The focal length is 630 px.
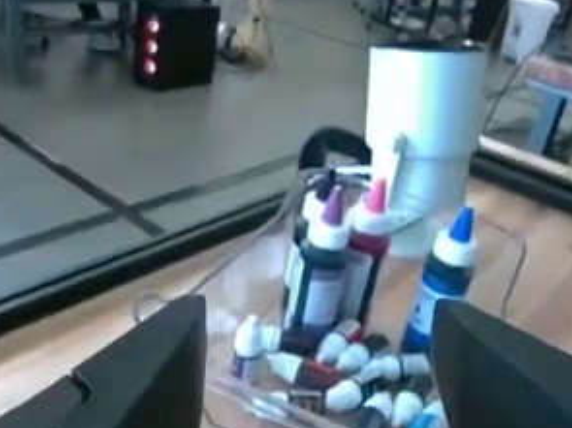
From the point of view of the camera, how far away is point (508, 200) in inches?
31.10

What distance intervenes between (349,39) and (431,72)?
4833 millimetres

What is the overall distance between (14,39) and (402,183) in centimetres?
327.5

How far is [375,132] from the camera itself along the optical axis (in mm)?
584

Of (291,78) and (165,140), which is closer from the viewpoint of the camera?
(165,140)

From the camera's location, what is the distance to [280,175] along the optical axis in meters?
2.80

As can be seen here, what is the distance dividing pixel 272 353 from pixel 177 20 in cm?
339.5

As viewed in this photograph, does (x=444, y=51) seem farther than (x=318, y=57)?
No

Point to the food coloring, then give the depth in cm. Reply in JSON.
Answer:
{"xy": [355, 303], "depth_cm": 47.2}

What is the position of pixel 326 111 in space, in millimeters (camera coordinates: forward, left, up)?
(3811, -243, 619)

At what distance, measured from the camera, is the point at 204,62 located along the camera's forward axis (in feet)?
12.43

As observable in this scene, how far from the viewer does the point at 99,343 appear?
0.43m

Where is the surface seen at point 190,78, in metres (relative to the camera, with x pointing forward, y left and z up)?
(3.784, 0.575, 0.817)

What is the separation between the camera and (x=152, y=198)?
242.3cm

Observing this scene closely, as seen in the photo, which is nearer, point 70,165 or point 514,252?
point 514,252

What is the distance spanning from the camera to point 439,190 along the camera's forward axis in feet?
1.91

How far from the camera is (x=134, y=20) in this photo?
383.7cm

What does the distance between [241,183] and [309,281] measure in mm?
2270
